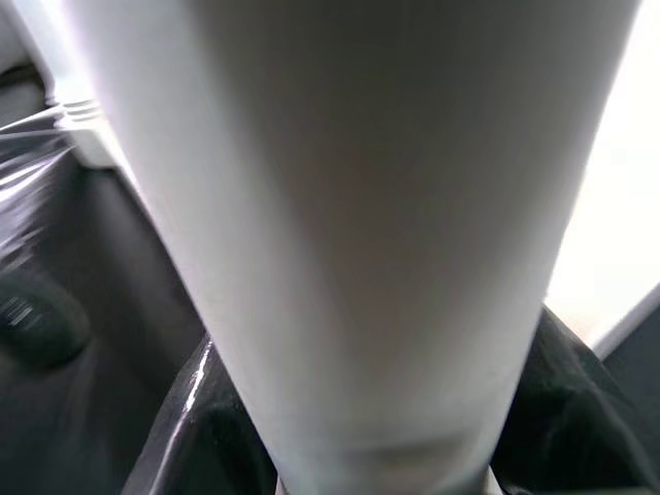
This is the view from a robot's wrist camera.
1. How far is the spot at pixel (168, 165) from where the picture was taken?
Somewhere near 5.0 cm.
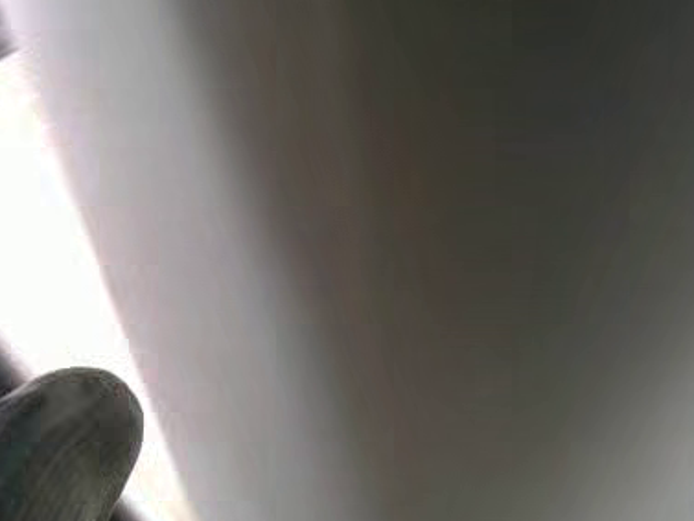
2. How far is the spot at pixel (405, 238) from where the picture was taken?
Somewhere near 5.2 cm.
